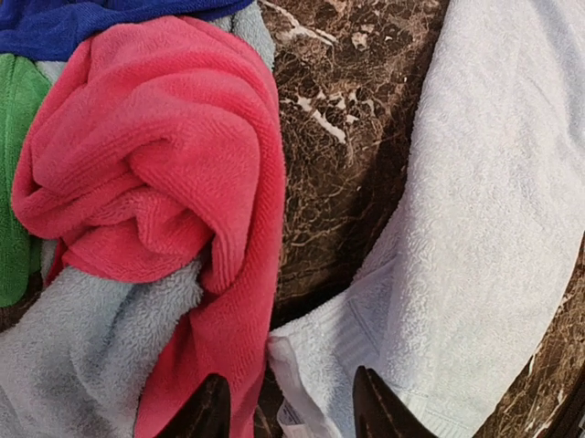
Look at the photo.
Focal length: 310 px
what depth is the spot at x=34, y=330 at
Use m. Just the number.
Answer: 0.109
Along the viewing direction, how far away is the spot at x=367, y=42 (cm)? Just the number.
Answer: 18.6
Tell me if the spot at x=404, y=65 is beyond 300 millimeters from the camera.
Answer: no
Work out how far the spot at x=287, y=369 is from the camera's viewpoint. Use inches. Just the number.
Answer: 5.2
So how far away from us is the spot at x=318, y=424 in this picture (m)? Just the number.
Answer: 0.129
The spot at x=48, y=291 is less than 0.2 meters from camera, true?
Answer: yes
